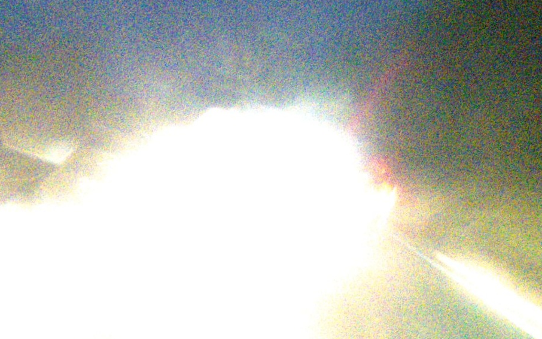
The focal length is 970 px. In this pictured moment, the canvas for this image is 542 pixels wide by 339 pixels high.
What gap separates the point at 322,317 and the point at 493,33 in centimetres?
2570

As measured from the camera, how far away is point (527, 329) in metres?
10.5

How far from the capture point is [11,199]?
1124 cm

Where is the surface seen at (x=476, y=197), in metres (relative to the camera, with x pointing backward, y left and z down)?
(-34.42, -7.41, 0.97)

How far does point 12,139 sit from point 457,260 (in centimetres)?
976

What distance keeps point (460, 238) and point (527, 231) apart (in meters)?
4.13

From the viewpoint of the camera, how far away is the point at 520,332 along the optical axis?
1063cm

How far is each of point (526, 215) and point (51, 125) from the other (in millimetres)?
14057

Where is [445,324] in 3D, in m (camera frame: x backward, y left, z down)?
(-10.43, -1.91, 1.61)

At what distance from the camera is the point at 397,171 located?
87.7 feet

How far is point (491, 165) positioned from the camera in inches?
1626

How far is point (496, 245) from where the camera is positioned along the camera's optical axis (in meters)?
21.2

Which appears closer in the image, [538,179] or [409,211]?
[409,211]

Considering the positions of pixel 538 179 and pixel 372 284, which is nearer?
pixel 372 284

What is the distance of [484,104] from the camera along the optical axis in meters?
42.5

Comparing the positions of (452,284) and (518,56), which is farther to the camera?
(518,56)

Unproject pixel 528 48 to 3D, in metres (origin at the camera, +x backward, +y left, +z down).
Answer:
(-32.02, -8.68, -3.90)

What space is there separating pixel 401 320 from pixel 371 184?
638 inches

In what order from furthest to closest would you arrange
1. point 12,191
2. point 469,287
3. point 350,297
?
point 469,287
point 350,297
point 12,191

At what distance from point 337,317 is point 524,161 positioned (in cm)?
2513

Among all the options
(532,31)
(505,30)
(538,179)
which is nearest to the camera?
(538,179)

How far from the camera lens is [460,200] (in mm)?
35569

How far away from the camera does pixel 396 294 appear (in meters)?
13.6
